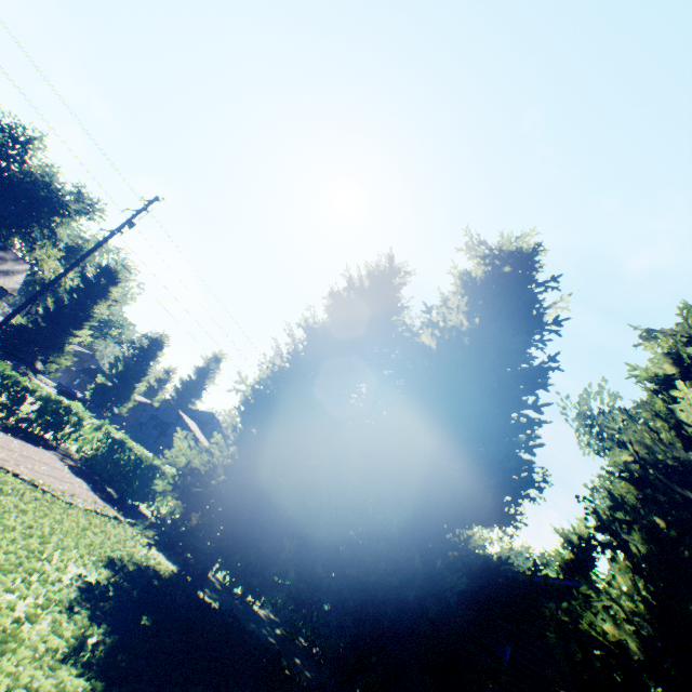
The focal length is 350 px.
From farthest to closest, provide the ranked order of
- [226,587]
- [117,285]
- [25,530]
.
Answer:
[117,285] > [226,587] > [25,530]

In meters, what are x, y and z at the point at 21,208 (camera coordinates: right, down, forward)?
(-47.10, -19.98, 50.16)

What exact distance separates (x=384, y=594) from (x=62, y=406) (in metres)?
16.2

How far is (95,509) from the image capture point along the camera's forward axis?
391 inches

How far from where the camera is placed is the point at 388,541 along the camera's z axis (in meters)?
7.97

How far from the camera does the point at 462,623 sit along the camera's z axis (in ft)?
17.6

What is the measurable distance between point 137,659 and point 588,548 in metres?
7.51

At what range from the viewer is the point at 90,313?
3728 centimetres

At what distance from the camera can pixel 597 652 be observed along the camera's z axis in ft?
20.1

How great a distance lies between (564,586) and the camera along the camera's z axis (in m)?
13.2

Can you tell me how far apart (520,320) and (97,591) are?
1123cm

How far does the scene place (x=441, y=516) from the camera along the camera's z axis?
23.9 feet

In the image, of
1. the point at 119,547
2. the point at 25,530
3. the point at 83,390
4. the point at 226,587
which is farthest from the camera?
the point at 83,390

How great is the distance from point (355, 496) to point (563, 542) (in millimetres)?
53067

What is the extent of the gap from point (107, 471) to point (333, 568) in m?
11.4

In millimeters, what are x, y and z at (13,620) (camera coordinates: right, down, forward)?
(-4099, 3379, 4266)

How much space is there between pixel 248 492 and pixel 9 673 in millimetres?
4737

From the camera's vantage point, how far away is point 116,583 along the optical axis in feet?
22.0

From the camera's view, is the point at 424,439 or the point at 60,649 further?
the point at 424,439

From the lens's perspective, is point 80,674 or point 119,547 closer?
point 80,674

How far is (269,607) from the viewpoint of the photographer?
10289 millimetres

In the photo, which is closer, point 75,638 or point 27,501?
point 75,638

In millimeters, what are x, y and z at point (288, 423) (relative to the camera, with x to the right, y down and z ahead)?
(-1479, 1976, 8844)
